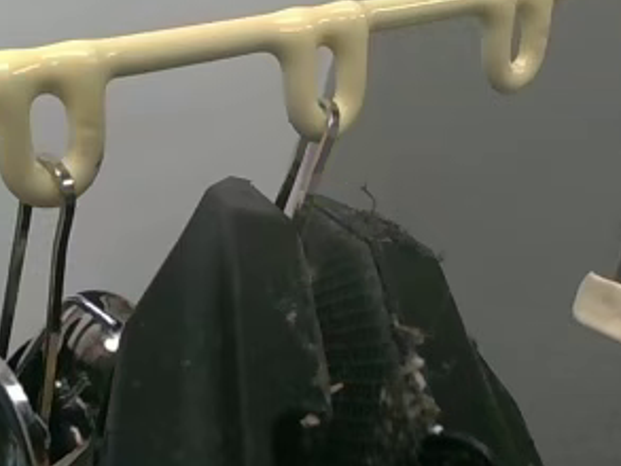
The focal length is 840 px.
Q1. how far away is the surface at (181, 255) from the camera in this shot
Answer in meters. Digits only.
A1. 0.078

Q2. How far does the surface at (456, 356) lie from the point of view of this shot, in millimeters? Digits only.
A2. 74

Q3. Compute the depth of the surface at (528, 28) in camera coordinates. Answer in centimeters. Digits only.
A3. 14.5

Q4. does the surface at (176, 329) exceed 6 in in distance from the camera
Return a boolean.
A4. False

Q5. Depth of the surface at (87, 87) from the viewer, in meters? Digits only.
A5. 0.099

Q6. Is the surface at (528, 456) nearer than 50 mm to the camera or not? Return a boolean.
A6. False

